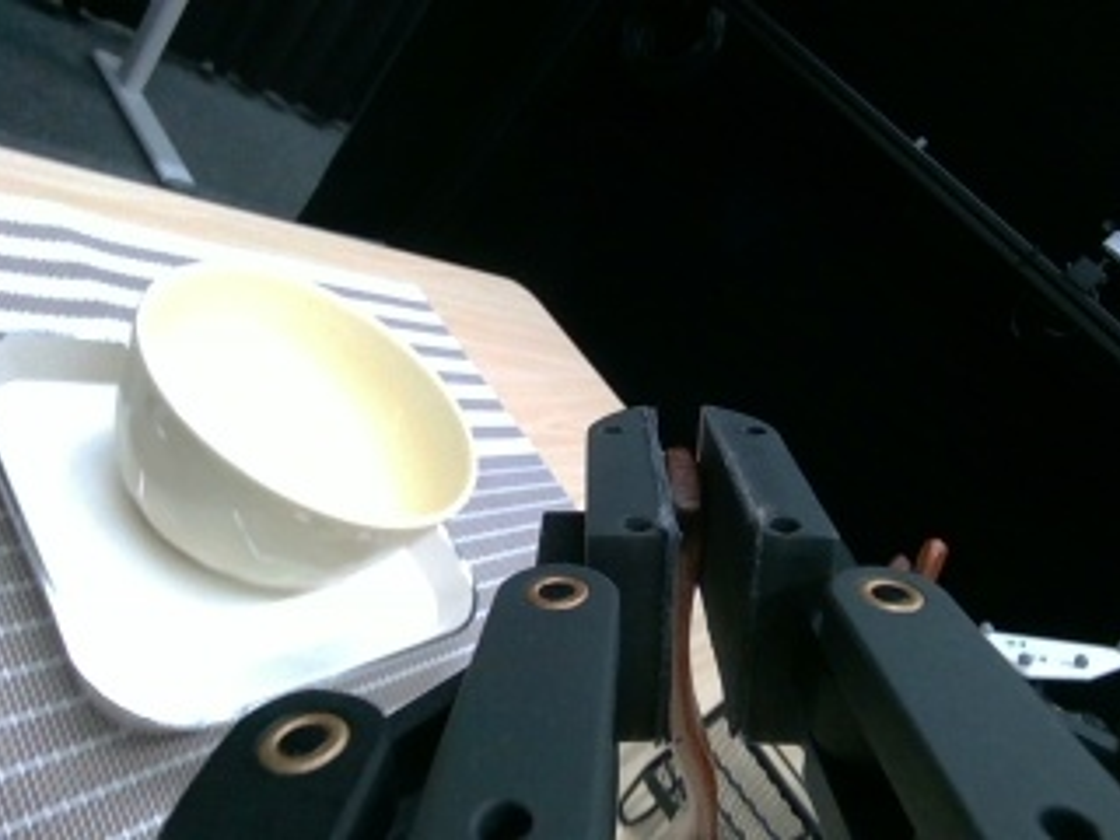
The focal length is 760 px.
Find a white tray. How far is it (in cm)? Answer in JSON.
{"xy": [190, 642], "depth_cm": 23.3}
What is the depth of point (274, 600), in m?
0.26
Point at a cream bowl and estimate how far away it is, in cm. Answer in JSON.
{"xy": [295, 453], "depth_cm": 30.2}
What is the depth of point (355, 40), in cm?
232.2
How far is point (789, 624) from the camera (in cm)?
8.0
